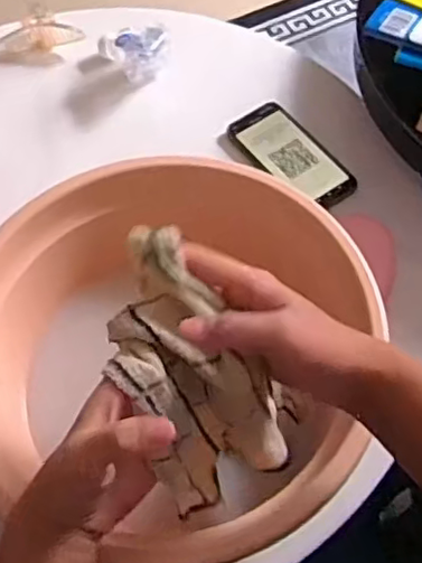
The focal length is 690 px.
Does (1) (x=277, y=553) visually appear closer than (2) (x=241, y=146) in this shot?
Yes

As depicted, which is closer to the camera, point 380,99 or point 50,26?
point 380,99

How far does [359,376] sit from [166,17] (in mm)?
758

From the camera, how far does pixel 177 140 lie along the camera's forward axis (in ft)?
2.825

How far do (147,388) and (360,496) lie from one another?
0.298 m

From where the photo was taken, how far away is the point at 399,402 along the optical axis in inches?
16.84

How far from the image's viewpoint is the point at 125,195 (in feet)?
2.163

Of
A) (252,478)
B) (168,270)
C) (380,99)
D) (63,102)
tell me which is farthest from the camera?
(63,102)

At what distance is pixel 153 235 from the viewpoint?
0.461 meters

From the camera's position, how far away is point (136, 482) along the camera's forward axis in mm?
460

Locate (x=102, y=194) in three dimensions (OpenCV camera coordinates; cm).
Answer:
(-10.3, -8.3, 65.3)

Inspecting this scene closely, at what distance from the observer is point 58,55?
93.6 cm

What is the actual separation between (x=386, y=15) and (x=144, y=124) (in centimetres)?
32.8

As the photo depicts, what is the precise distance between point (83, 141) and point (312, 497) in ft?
1.735

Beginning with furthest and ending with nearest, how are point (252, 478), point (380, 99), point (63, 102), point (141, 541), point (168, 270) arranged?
point (63, 102) > point (380, 99) > point (252, 478) > point (141, 541) > point (168, 270)

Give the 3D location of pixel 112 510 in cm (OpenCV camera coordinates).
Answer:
(-6.3, 14.6, 44.8)

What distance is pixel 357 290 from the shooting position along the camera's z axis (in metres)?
0.612

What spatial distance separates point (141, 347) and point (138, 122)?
49.2 cm

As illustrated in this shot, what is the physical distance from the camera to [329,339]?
0.423m

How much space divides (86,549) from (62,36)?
70.9 cm

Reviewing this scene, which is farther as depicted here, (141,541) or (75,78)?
(75,78)

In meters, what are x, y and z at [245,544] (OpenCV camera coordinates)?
(0.025, 0.192, 0.514)

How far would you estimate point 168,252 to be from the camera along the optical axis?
45.6 cm
